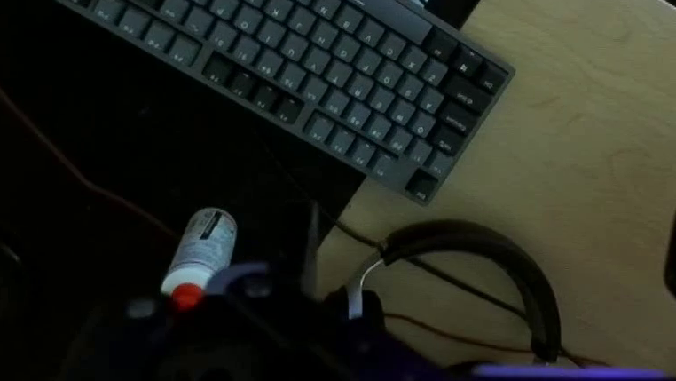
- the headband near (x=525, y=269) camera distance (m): 0.542
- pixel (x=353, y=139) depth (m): 0.504
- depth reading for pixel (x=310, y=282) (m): 0.139
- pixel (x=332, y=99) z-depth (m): 0.489
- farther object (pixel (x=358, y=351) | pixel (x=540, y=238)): pixel (x=540, y=238)
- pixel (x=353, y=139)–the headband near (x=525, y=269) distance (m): 0.184
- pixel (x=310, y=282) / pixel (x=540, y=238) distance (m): 0.477
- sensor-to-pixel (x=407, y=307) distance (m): 0.607
